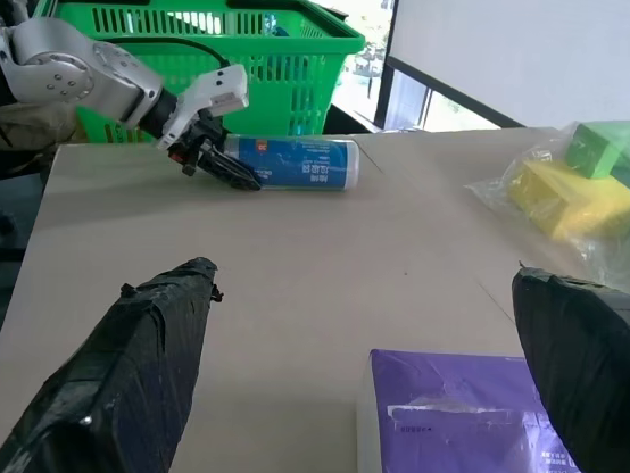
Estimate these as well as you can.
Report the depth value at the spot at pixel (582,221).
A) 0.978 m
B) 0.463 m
B) 0.463 m
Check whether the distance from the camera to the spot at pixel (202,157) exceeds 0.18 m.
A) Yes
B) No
A) Yes
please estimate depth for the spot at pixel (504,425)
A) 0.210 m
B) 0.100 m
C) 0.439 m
A) 0.210 m
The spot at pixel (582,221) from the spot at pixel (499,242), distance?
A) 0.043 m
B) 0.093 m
B) 0.093 m
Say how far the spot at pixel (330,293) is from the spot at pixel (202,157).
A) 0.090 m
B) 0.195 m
B) 0.195 m
